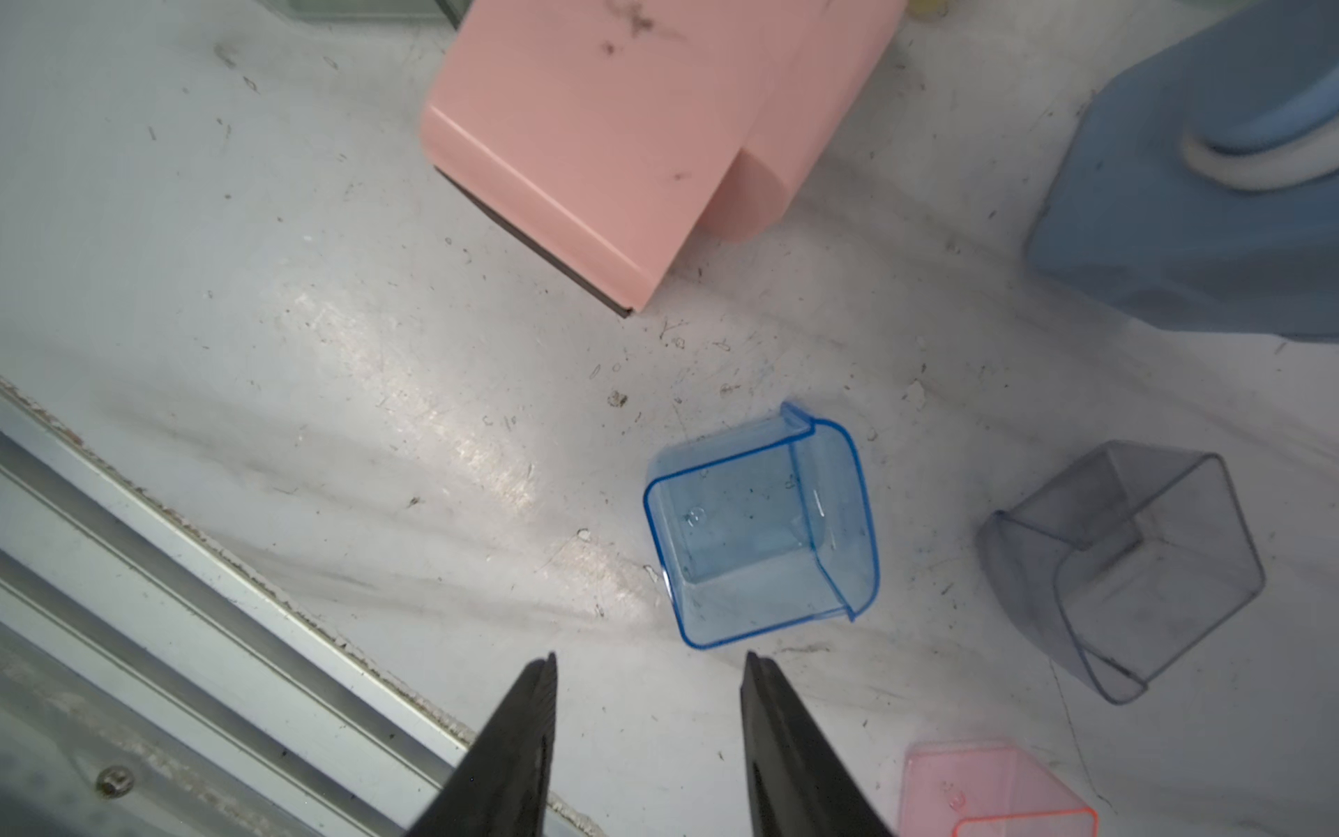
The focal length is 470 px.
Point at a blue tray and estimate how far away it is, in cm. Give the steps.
Pixel: (761, 529)
Edge pixels: (657, 557), (868, 496)
Span in the image = sqrt((868 - 657)^2 + (557 - 496)^2) = 220 px
Actual span: about 7.3 cm
Distance = focal length * actual span / span in the image = 470 * 7.3 / 220 = 15.6 cm
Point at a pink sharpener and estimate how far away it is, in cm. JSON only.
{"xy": [616, 138], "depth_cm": 8.0}
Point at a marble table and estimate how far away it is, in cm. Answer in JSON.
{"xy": [363, 377], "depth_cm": 13.6}
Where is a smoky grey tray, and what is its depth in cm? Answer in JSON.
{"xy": [1130, 572], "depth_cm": 16.6}
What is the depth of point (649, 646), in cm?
16.0
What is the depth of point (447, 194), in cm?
12.9
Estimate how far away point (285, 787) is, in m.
0.158
